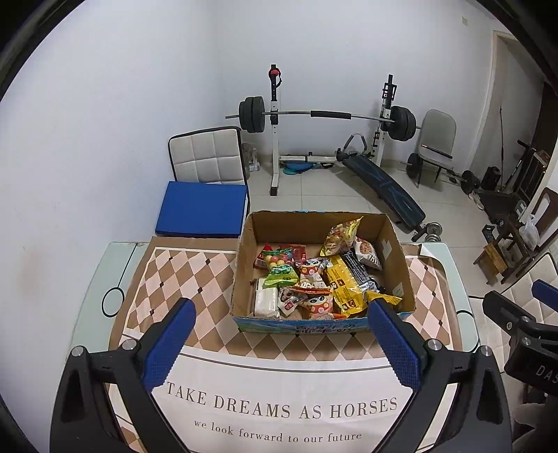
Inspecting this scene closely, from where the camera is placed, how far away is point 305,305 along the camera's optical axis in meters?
0.39

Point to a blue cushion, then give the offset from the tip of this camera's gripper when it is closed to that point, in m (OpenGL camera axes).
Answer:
(202,209), offset (-0.353, 0.146, -0.763)

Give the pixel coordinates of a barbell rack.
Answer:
(328,115)

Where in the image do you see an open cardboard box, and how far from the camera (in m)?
[401,265], 0.372 m

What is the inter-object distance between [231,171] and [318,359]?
2.935 feet

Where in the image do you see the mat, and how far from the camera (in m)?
(286,411), 0.275 m

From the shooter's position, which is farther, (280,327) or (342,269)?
(342,269)

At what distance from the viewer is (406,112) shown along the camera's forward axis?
1.24 meters

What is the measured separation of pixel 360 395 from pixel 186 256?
500 mm

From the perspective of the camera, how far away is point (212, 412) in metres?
0.27

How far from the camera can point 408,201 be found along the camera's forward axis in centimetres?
144.7

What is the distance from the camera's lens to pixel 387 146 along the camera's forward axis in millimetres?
1831

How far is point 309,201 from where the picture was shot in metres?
1.66

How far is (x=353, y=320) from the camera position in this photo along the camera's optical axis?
300mm

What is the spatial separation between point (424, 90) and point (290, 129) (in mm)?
1342

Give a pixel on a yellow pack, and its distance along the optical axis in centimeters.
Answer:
(344, 289), 40.6 centimeters

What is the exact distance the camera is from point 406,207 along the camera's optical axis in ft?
4.67

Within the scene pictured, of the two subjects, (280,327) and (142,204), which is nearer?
(280,327)

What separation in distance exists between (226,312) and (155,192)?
2.230 ft

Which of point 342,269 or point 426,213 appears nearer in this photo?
point 342,269

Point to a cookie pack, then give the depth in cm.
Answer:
(366, 256), 43.6 cm

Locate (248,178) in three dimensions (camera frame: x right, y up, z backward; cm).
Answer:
(-31.4, 51.5, -188.3)

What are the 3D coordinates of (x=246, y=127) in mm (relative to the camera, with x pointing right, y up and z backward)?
(-262, 781, -1407)
